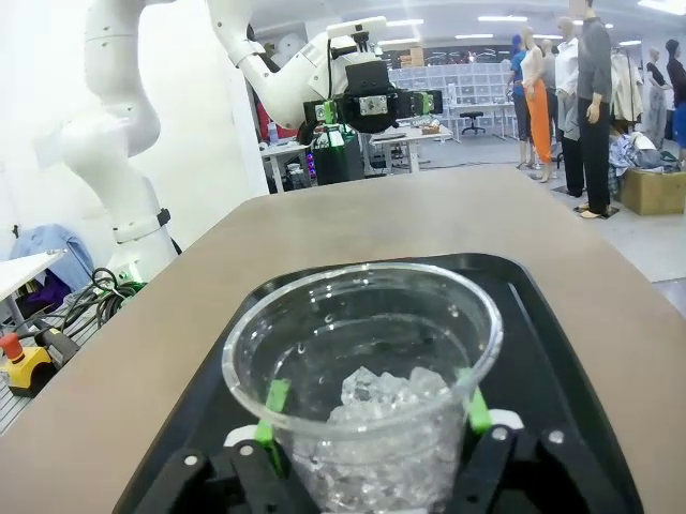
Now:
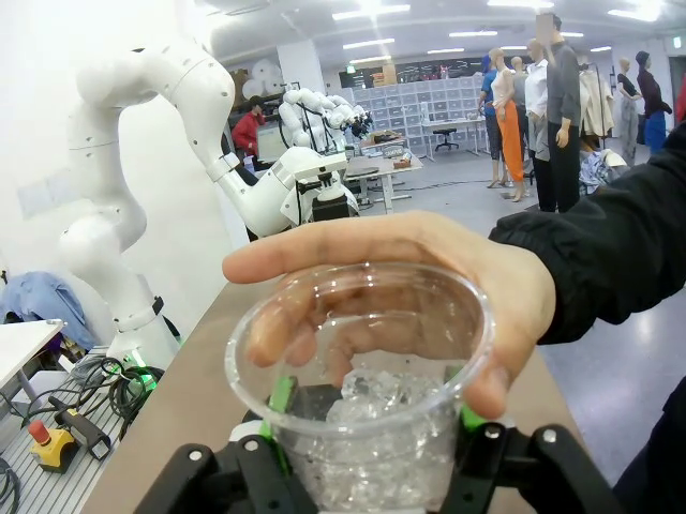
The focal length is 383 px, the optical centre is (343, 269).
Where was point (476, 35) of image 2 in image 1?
[505, 20]
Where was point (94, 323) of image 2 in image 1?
hidden
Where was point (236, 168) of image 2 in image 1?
[260, 55]
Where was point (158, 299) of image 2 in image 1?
[164, 210]
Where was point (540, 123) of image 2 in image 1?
[570, 101]
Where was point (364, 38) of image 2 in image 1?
[394, 16]
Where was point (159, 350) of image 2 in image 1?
[158, 264]
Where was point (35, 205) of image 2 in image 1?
[51, 155]
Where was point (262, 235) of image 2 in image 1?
[286, 122]
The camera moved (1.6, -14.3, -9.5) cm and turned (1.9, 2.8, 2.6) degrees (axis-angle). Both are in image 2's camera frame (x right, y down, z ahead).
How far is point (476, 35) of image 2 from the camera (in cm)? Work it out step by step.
Same point in image 1: (505, 20)
Lens distortion: too large to triangulate
Depth ≈ 486.1 cm
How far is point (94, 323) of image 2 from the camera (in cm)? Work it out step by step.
Same point in image 1: hidden, so can't triangulate
Depth ≈ 202.9 cm
